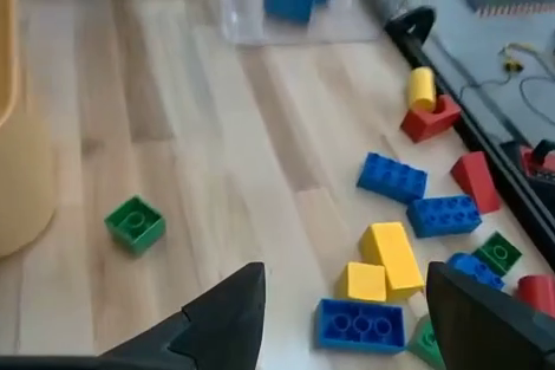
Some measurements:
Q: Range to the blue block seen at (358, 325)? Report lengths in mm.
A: 286 mm
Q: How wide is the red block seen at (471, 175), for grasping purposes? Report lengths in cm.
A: 3.5 cm
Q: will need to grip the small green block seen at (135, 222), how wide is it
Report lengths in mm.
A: 38 mm
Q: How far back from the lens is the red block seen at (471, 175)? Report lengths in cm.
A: 39.5 cm
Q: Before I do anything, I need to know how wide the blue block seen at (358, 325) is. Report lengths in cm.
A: 3.5 cm
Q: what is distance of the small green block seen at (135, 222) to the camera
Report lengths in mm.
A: 298 mm
